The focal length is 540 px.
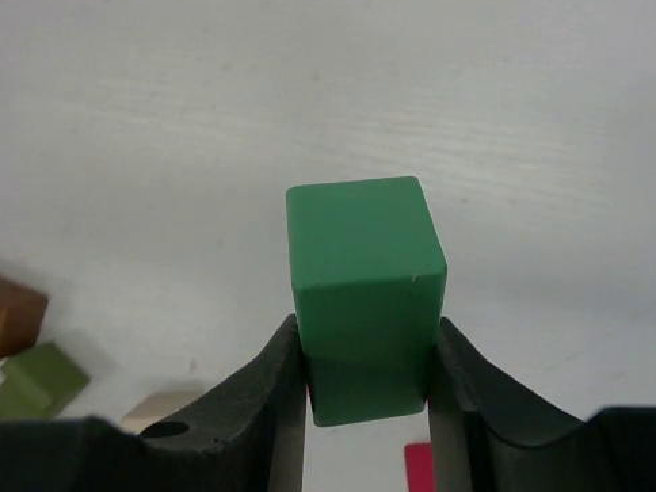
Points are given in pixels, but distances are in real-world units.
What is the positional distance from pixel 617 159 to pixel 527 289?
0.074 meters

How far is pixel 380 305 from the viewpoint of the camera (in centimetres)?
11.0

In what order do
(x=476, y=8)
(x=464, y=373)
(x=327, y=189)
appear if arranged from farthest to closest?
1. (x=476, y=8)
2. (x=327, y=189)
3. (x=464, y=373)

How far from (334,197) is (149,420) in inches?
6.98

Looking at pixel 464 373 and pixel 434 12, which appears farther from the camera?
pixel 434 12

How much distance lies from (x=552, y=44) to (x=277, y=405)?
0.222 meters

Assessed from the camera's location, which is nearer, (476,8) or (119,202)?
(476,8)

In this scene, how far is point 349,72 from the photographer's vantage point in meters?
0.252

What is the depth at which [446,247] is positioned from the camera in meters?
0.254

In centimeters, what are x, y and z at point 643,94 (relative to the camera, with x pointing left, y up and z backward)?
(-14.7, 7.1, -23.5)

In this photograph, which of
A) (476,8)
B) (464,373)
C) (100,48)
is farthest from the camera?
(100,48)

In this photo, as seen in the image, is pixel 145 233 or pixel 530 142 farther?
pixel 145 233

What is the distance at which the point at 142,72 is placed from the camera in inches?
10.33

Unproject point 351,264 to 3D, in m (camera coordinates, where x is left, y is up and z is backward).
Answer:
(-0.005, -0.004, -0.108)

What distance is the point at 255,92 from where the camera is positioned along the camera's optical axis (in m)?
0.258

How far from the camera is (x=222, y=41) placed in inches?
10.08

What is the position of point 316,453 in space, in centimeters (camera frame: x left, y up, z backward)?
(0.6, -10.6, -27.3)

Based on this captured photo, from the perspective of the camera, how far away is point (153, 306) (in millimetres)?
276

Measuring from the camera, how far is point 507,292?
0.827 feet

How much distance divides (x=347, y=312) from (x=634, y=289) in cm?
19.6

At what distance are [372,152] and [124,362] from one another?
0.541ft

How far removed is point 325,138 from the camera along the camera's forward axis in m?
0.256
